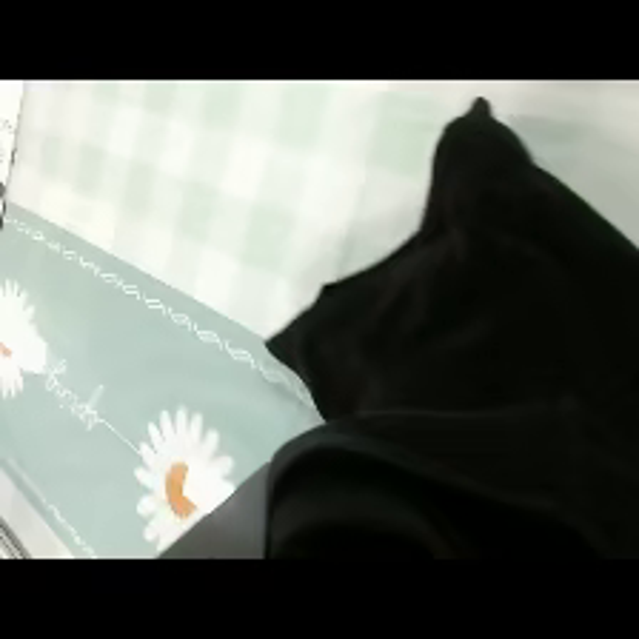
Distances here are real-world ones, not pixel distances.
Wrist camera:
The distance of point (377, 101) from point (295, 235) is about 0.096 meters.
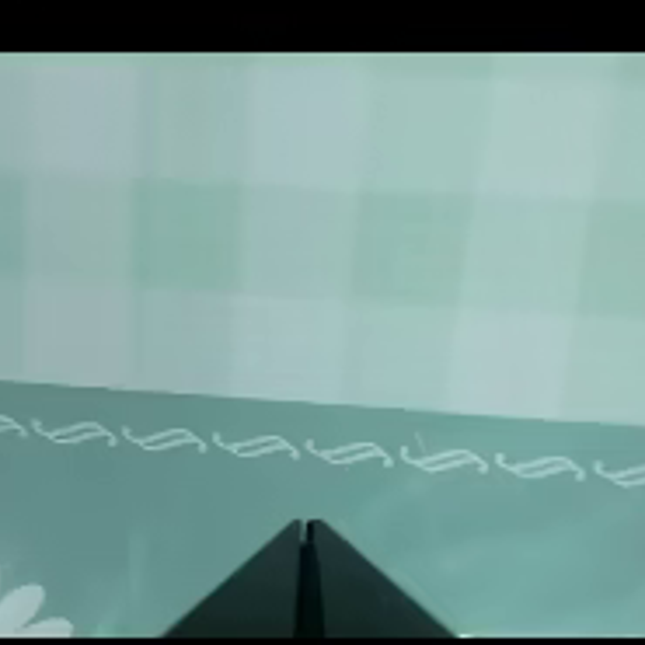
The distance of point (81, 423) from point (291, 134) is about 0.137 meters.
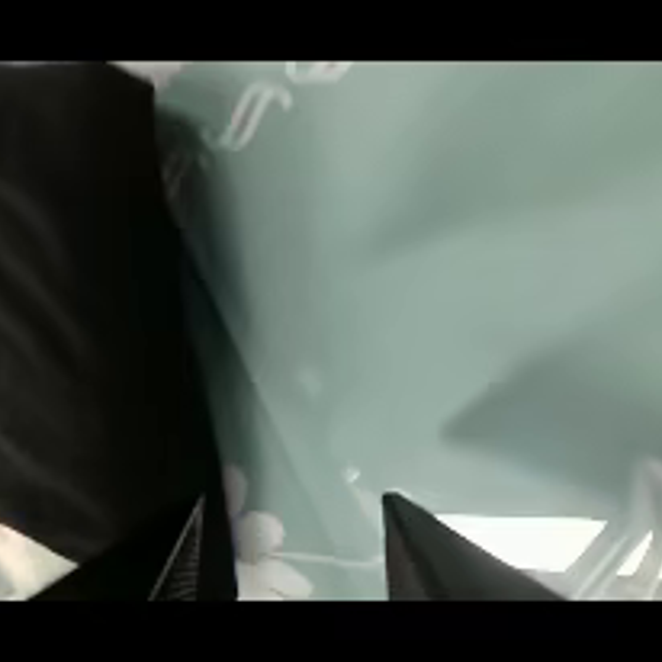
The distance of point (306, 486) from point (187, 159) is about 0.102 meters.
